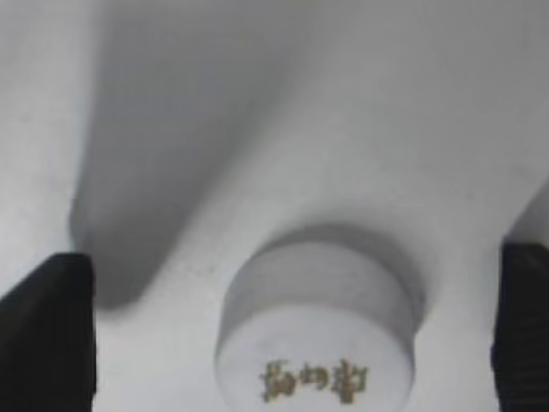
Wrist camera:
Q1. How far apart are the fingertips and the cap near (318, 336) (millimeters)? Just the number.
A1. 11

